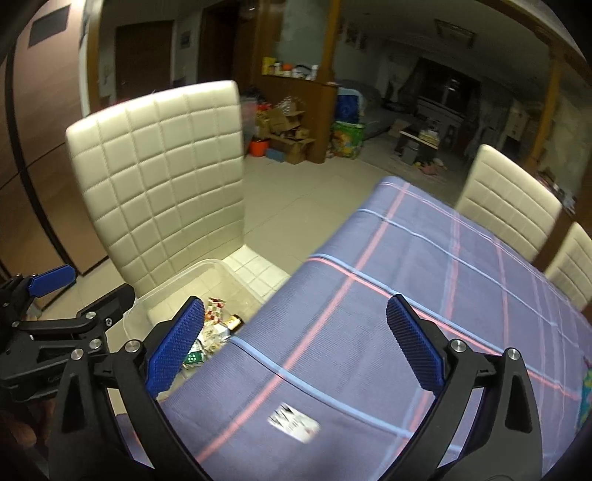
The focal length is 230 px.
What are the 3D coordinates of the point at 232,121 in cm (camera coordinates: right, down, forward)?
(-14.3, -26.4, 45.8)

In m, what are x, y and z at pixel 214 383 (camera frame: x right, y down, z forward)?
(-0.080, 0.146, 0.183)

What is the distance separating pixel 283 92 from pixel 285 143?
0.583 meters

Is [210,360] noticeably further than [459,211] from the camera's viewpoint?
No

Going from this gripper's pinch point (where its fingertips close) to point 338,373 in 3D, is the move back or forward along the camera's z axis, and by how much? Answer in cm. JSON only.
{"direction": "forward", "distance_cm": 7.7}

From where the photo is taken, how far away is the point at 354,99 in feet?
7.446

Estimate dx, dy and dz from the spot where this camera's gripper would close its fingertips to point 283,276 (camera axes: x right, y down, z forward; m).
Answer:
(-0.035, 0.082, 0.550)

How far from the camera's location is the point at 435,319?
0.263 meters

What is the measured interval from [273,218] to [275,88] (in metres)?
1.519

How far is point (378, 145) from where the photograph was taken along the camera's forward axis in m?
3.199

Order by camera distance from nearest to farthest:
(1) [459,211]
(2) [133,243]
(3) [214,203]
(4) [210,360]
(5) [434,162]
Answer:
(4) [210,360] → (2) [133,243] → (3) [214,203] → (1) [459,211] → (5) [434,162]

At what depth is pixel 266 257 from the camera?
1332mm

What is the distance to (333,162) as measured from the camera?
242.0 cm

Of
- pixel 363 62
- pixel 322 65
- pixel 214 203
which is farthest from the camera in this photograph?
pixel 363 62

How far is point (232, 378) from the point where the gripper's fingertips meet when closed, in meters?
0.137

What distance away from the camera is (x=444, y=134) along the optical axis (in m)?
4.351

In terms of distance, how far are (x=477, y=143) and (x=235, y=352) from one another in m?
5.768

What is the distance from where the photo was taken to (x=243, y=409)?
16.8 centimetres

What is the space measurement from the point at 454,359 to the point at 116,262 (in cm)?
54.0

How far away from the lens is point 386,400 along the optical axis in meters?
0.183

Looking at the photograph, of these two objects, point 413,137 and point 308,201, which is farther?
point 413,137

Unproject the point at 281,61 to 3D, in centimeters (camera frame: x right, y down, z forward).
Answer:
(-16.4, -200.6, 204.1)

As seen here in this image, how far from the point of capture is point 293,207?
5.659 ft

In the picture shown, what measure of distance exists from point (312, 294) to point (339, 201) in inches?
65.23

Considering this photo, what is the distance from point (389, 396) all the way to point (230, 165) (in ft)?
1.786

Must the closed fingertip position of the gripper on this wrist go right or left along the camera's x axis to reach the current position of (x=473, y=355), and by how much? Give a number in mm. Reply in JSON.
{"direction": "right", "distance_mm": 70}

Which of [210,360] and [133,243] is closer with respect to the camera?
[210,360]
